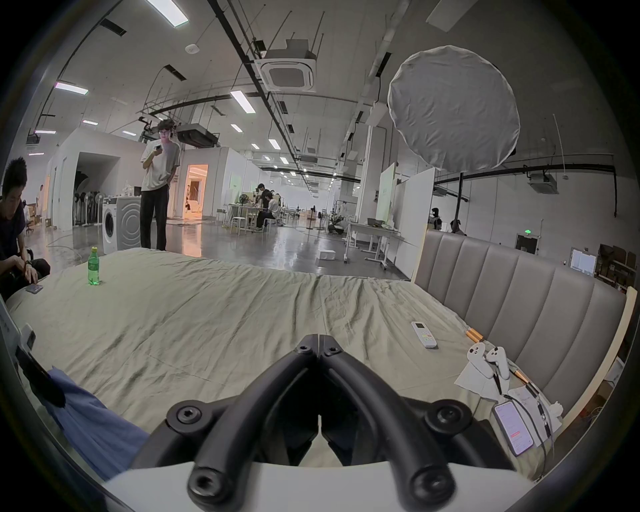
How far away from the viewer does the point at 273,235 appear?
5.245 metres

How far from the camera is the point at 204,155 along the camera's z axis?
5.883 meters

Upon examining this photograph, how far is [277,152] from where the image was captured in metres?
7.138

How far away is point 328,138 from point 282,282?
792.1cm

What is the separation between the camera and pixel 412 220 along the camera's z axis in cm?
291.6

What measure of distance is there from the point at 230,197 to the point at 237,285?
281.50 inches

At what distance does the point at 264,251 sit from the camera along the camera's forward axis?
3558 mm

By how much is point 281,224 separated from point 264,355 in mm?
6601

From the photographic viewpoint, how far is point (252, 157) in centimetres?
724.8

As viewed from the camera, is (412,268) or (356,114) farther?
(356,114)

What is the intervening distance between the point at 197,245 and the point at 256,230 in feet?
6.925

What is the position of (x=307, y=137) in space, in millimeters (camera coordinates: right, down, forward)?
(-554, -5043, 7043)

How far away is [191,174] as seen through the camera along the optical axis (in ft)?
20.197

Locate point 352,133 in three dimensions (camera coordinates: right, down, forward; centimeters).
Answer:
(121.6, -465.2, 616.5)

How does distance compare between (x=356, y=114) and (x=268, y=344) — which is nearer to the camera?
(x=268, y=344)

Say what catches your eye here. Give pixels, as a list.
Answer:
- grey headboard (520, 312)
- shirt (93, 426)

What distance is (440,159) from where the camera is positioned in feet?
3.193

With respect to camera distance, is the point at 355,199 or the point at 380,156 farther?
the point at 355,199
